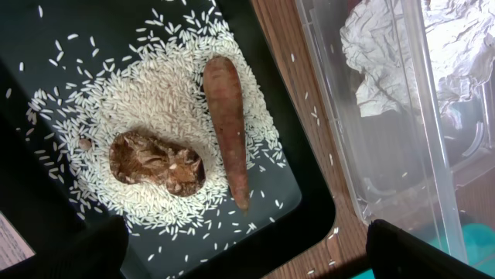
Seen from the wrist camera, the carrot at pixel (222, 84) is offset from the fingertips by 17 mm to the left.
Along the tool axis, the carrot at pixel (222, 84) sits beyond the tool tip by 102 mm.
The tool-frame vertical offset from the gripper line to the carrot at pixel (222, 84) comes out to 31 mm up.
